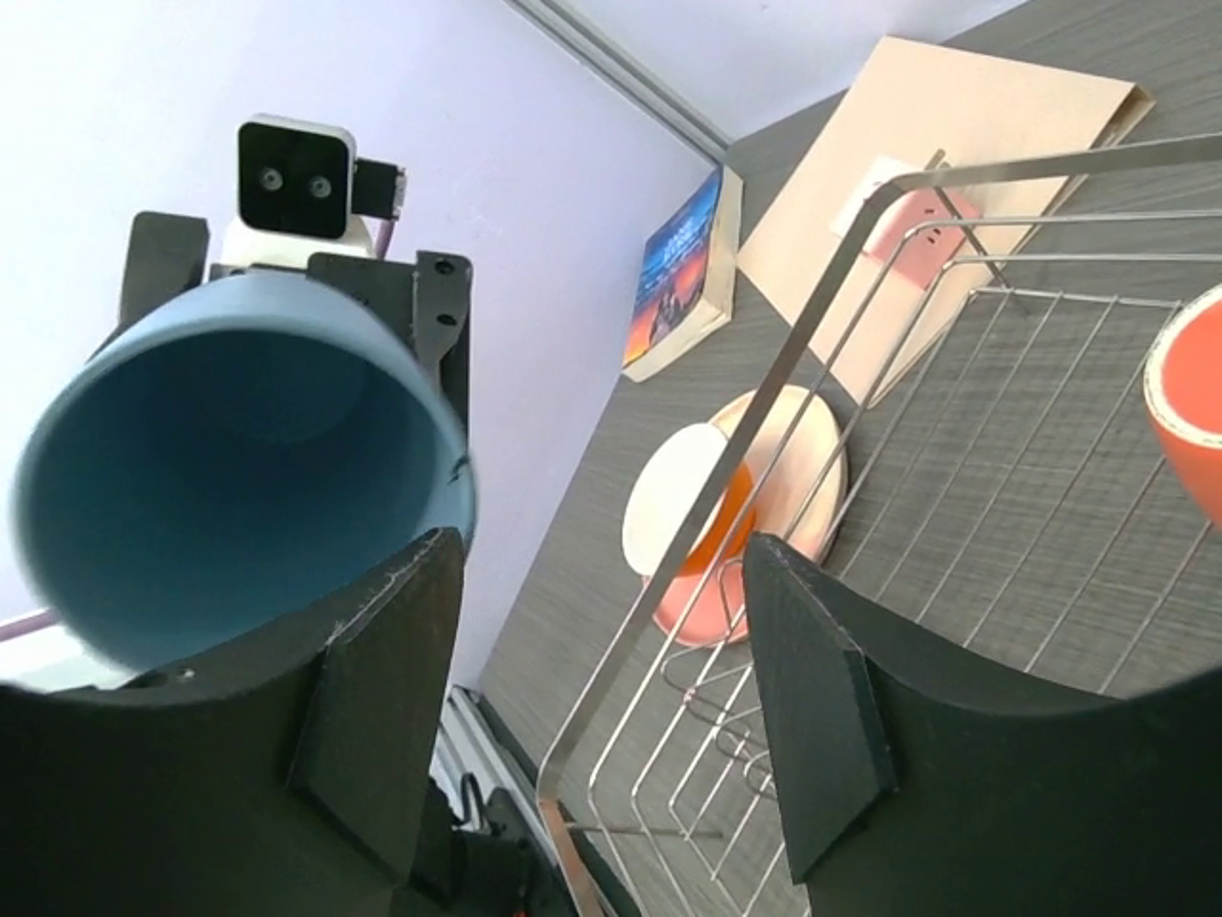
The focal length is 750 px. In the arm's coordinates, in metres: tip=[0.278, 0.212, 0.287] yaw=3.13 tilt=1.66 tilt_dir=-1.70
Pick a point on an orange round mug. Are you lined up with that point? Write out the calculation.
Orange round mug: at (1180, 381)
Where the gripper would land if lowered vertically: (1220, 870)
Gap right in the picture ≈ 0.092 m (as if seen from straight overhead; perspective puts the point's pixel left of the landing spot)
Gap up in the picture ≈ 0.073 m
Picture right, in the arm's axes = (cos(yaw), sin(yaw)) = (cos(3.13), sin(3.13)) = (-1.000, 0.012)
Picture up, in the arm's axes = (-sin(yaw), cos(yaw)) = (-0.012, -1.000)
Move = gap right × picture right + gap up × picture up = 0.092 × (-1.000, 0.012) + 0.073 × (-0.012, -1.000) = (-0.093, -0.072) m
Goal = tip + move = (0.278, 0.212) + (-0.093, -0.072) = (0.185, 0.140) m
Length of the move = √((-0.093)² + (-0.072)²) = 0.118 m
Lined up (within 0.02 m)? 0.118 ≥ 0.02, so no
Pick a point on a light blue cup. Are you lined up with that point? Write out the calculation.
Light blue cup: at (252, 447)
Where the gripper would land if lowered vertically: (1220, 870)
Gap right in the picture ≈ -0.085 m
Gap up in the picture ≈ 0.063 m
Picture right, in the arm's axes = (cos(yaw), sin(yaw)) = (cos(3.13), sin(3.13)) = (-1.000, 0.012)
Picture up, in the arm's axes = (-sin(yaw), cos(yaw)) = (-0.012, -1.000)
Move = gap right × picture right + gap up × picture up = -0.085 × (-1.000, 0.012) + 0.063 × (-0.012, -1.000) = (0.084, -0.064) m
Goal = tip + move = (0.278, 0.212) + (0.084, -0.064) = (0.362, 0.148) m
Length of the move = √(0.084² + (-0.064)²) = 0.106 m
Lined up (within 0.02 m)? 0.106 ≥ 0.02, so no
